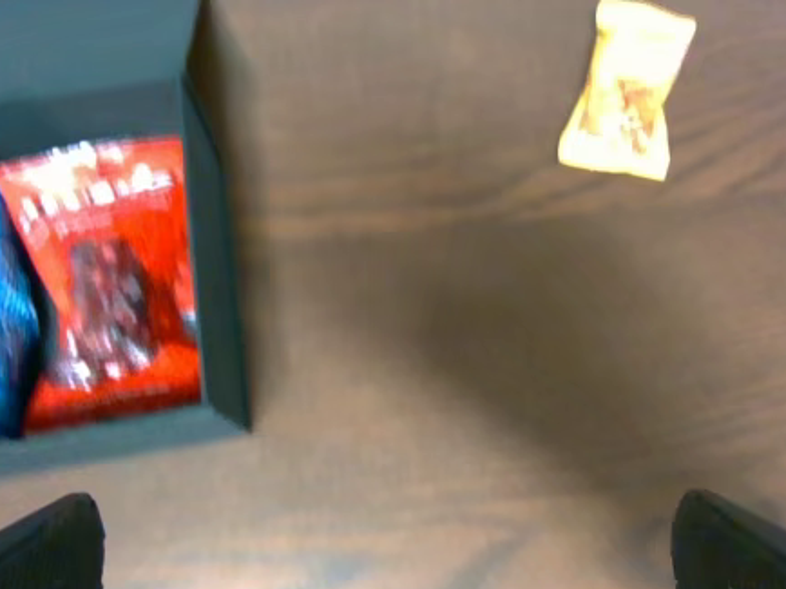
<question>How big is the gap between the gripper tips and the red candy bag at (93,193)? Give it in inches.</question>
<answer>Around 11.7 inches, I'd say.</answer>
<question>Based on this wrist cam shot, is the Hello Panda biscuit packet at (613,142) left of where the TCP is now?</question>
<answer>no</answer>
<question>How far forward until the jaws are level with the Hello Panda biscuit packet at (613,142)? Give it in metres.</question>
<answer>Approximately 0.313 metres.</answer>
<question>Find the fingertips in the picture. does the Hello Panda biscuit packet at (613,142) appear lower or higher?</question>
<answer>In the picture, the Hello Panda biscuit packet at (613,142) appears higher than the fingertips.</answer>
